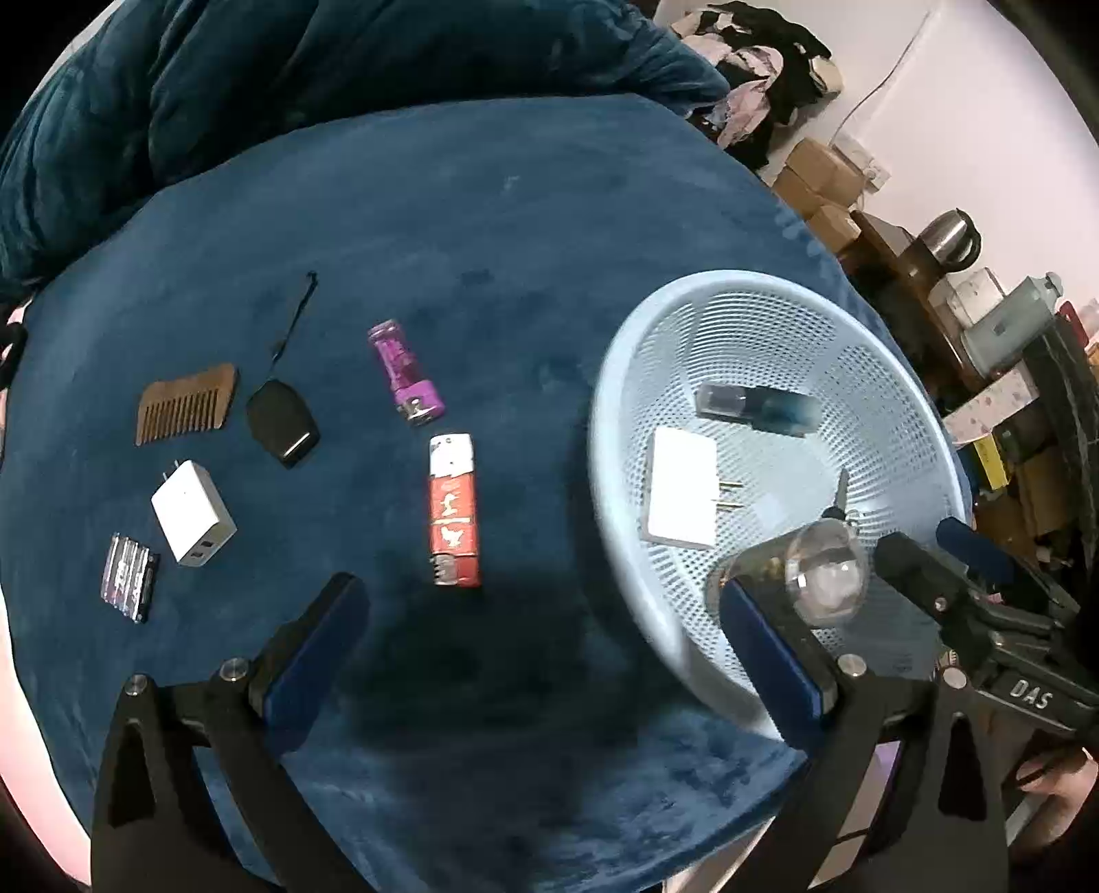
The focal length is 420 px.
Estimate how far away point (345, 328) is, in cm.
25.6
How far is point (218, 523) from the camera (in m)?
0.176
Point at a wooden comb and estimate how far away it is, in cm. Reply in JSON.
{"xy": [184, 404], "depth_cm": 21.3}
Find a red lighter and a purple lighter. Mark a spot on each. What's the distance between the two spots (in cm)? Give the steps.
Red lighter: pixel (452, 509), depth ≈ 21.0 cm
Purple lighter: pixel (406, 371), depth ≈ 23.8 cm
Difference across the image ≈ 8.5 cm
Depth difference = 23.8 - 21.0 = 2.8 cm
Straight-line distance = √(difference across the image² + depth difference²) = √(8.5² + 2.8²) = 8.9 cm
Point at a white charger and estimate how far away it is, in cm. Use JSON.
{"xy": [193, 512], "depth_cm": 17.2}
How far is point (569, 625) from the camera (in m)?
0.200
